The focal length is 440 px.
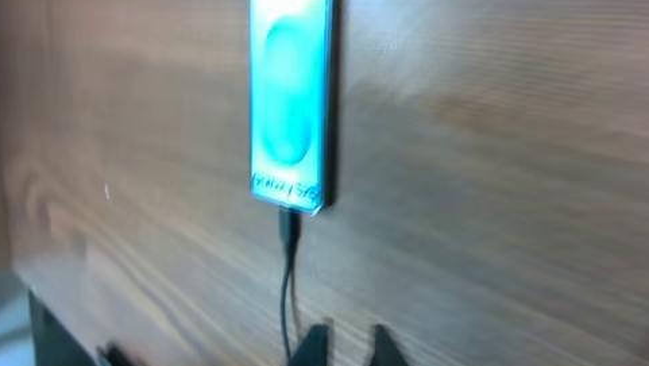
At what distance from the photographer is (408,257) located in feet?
0.806

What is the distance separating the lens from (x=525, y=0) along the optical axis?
0.613 feet

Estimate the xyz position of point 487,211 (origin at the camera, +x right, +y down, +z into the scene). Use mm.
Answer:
(81, 14, 211)

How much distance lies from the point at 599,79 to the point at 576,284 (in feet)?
0.293

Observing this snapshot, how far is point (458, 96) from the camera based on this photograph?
0.213m

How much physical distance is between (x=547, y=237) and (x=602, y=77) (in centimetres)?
7.2

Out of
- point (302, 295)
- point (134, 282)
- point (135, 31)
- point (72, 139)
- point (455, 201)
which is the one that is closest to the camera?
point (455, 201)

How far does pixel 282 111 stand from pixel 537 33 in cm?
15.6

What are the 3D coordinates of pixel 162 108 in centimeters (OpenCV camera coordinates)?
(-14.2, -6.5, 39.4)

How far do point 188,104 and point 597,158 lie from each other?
301 millimetres

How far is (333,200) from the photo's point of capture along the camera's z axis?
0.276 m

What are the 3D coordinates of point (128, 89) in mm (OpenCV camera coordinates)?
(-187, -89, 429)

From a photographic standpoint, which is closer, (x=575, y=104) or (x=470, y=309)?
(x=575, y=104)

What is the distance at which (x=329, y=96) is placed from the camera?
26.7cm

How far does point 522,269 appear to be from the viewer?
203mm

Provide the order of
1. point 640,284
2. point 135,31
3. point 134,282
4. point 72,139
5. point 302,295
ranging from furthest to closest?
point 72,139
point 134,282
point 135,31
point 302,295
point 640,284

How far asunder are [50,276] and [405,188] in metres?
0.630

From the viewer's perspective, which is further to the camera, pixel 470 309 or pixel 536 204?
pixel 470 309

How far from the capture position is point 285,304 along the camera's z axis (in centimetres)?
32.1

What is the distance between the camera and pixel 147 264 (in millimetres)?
455

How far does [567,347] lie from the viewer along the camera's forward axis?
0.638ft

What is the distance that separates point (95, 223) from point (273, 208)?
1.034ft
